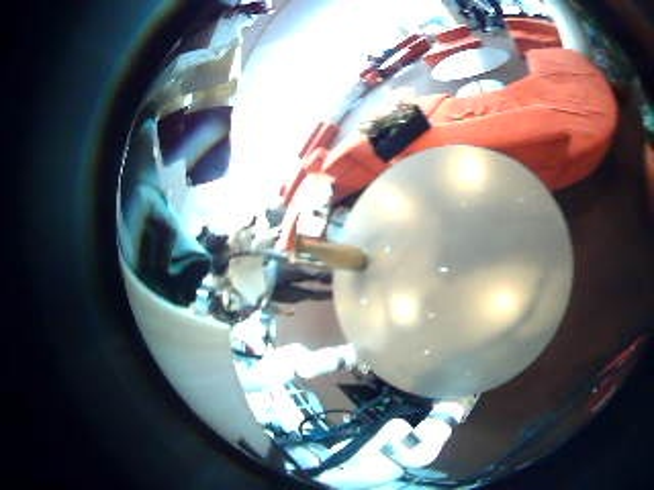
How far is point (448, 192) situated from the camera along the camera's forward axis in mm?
485

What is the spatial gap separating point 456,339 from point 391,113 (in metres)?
1.192

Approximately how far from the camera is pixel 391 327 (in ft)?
1.439

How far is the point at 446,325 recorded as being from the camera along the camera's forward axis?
0.345 meters

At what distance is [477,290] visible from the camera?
335mm

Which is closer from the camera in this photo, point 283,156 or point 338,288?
point 338,288

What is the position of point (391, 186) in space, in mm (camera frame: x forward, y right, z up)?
(669, -5, 129)

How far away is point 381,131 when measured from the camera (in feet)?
3.343

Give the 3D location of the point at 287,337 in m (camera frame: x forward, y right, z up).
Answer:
(2.150, -2.143, -2.482)

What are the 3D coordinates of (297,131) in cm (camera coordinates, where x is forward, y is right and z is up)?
(430.1, -326.7, 289.3)

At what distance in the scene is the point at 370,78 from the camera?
4254 millimetres

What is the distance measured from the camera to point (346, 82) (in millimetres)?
4220

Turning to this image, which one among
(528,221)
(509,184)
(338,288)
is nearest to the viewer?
(528,221)

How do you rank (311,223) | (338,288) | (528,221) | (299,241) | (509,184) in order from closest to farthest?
1. (528,221)
2. (509,184)
3. (299,241)
4. (338,288)
5. (311,223)

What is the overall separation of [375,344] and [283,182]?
5404mm

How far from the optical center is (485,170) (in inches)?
16.74

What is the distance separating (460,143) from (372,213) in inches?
21.59

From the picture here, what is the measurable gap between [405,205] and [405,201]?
0.058 ft

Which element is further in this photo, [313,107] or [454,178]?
[313,107]

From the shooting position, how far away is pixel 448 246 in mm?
428

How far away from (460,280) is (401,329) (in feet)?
0.809

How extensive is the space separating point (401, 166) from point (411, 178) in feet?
0.341

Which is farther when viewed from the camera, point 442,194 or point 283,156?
point 283,156
